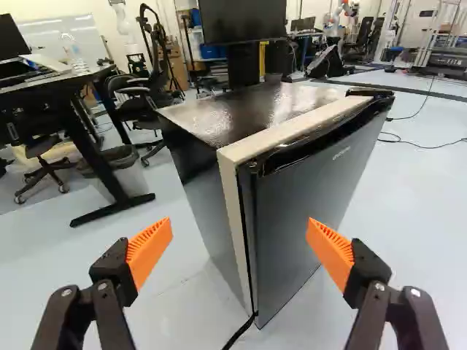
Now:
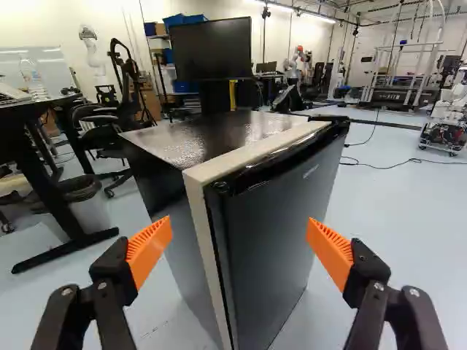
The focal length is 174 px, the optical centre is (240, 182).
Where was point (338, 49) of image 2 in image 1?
[392, 0]
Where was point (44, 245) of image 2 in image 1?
[95, 204]
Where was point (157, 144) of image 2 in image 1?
[190, 121]
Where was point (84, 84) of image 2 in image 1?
[115, 53]
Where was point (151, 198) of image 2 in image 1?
[184, 170]
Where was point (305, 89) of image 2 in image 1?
[347, 50]
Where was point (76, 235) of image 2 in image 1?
[121, 198]
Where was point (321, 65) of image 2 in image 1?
[369, 20]
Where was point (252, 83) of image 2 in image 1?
[285, 44]
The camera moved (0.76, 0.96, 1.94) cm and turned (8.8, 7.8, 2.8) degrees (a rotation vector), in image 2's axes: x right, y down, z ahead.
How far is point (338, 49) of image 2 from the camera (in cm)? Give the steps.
In image 1: (392, 0)
Lens distortion: too large to triangulate
Depth by eye ≈ 757.6 cm
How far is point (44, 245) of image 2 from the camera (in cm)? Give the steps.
In image 1: (95, 204)
Lens distortion: too large to triangulate
Depth by eye ≈ 112.8 cm
